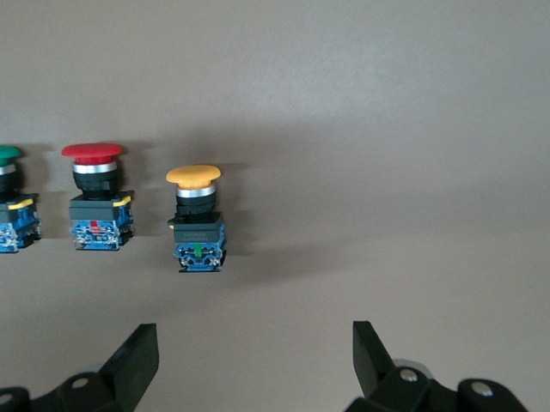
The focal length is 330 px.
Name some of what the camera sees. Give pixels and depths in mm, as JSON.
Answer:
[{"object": "yellow button", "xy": [197, 220], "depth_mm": 250}]

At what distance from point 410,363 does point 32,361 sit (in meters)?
0.356

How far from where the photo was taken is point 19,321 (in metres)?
0.299

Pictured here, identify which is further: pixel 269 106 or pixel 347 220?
pixel 347 220

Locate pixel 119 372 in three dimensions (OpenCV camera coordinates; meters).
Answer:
(-0.054, 0.057, 0.114)

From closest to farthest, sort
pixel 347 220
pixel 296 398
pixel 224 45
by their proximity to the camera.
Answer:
1. pixel 224 45
2. pixel 347 220
3. pixel 296 398

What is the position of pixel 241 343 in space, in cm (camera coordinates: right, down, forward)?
(-3.3, 12.6, 30.6)

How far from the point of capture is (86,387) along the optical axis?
10.1 cm

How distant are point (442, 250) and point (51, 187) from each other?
32.9 cm

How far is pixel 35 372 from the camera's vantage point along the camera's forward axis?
0.313 m

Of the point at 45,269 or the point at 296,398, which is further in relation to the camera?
the point at 296,398

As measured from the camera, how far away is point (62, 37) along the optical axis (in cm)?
23.8

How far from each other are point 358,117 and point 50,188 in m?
0.253

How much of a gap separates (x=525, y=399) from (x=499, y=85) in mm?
299

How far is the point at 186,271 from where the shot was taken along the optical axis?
257 millimetres

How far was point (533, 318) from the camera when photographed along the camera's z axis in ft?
0.983

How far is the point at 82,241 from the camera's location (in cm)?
25.0

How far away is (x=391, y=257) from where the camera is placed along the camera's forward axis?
28.4 centimetres
